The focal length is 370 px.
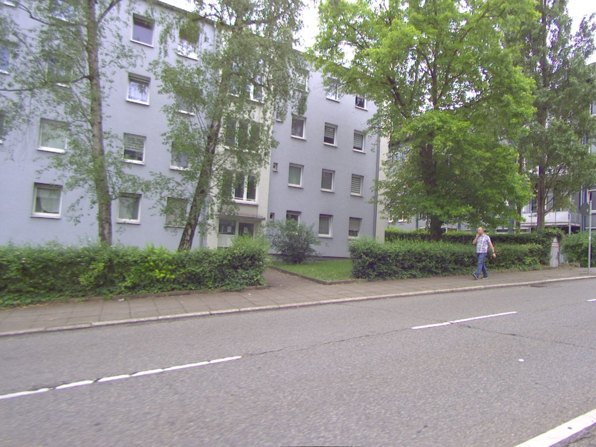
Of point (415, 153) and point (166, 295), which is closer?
point (166, 295)

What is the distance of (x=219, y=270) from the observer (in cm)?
1022

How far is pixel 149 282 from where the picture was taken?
30.9 feet

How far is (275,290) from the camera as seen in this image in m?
10.3

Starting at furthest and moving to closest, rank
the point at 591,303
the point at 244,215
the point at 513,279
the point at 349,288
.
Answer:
the point at 244,215 > the point at 513,279 > the point at 349,288 > the point at 591,303

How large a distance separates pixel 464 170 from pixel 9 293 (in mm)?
16298

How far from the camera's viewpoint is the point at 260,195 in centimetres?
2048

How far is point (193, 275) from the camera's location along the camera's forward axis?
32.5 ft

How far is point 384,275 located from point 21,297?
9.89 m

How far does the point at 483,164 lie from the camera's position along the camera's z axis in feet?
48.6

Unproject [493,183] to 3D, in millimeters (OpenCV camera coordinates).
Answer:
(8650, -1684, 15687)

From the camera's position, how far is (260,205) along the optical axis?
805 inches

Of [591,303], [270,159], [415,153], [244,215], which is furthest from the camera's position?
[270,159]

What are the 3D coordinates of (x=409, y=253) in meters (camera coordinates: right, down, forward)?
(4.07, 1.06, 13.11)

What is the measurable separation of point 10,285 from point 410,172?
1505cm

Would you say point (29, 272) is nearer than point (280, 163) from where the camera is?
Yes

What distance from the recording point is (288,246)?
1787cm

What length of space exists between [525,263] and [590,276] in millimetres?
2919

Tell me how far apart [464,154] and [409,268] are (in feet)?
14.9

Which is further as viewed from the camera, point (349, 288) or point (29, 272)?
point (349, 288)

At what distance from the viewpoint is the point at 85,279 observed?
8803mm

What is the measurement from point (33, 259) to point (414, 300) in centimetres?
870

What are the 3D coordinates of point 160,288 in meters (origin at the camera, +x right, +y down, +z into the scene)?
(-3.42, 1.58, 9.46)
